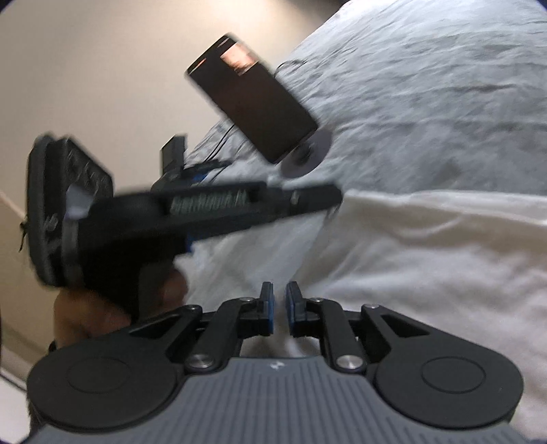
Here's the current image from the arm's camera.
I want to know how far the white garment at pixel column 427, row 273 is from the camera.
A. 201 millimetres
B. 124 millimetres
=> B
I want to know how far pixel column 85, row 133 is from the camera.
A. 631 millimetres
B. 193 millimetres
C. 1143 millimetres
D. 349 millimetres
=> C
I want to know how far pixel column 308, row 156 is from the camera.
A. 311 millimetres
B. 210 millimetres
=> A
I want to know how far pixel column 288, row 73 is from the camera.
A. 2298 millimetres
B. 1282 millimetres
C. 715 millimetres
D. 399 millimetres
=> C
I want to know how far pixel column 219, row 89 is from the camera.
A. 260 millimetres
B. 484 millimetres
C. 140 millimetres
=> A
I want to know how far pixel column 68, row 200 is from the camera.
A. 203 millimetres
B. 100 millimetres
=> B
